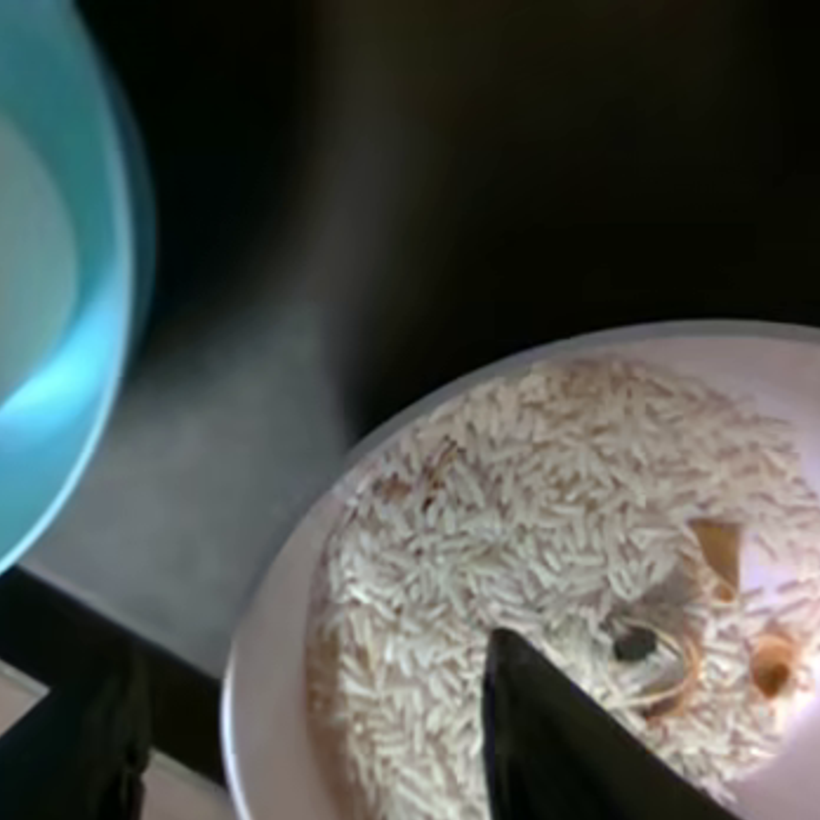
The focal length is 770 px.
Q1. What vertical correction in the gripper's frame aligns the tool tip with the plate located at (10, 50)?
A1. 0.075 m up

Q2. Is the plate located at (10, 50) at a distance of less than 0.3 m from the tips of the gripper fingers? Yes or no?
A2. yes

